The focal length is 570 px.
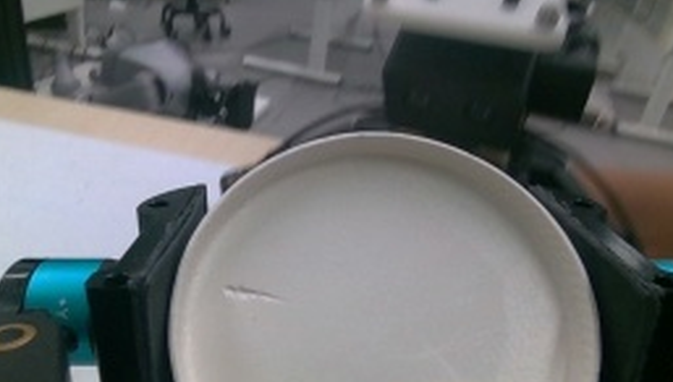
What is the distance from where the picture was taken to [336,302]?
0.277ft

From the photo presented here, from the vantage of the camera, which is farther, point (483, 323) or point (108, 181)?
point (108, 181)

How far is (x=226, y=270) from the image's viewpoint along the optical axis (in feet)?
0.281

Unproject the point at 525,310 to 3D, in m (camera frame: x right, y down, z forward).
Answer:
(0.028, 0.018, 0.085)

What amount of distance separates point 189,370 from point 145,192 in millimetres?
407

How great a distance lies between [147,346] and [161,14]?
356.9cm

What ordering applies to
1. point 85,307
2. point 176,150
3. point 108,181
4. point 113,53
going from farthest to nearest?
point 113,53
point 176,150
point 108,181
point 85,307

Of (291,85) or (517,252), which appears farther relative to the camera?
(291,85)

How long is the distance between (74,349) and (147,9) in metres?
3.781

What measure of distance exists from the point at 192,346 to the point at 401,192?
0.040 metres

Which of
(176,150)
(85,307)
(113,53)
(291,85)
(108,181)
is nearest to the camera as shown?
(85,307)

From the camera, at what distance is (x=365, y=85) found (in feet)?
9.396

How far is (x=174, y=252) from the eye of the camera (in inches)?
3.43

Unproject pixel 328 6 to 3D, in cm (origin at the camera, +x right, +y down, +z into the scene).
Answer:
(-3.9, -84.2, 264.9)

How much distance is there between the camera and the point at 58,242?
387 mm

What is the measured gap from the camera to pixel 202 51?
9.820 feet

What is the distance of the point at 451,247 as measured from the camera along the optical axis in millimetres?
88

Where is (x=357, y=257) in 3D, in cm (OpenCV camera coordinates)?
(0.3, 1.0, 8.7)

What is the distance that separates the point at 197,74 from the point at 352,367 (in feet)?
6.667

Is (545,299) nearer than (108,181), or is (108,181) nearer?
(545,299)

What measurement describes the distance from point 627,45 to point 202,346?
4.380 m

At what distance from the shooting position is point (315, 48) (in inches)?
107.56

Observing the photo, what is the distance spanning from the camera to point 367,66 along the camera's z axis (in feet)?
10.379
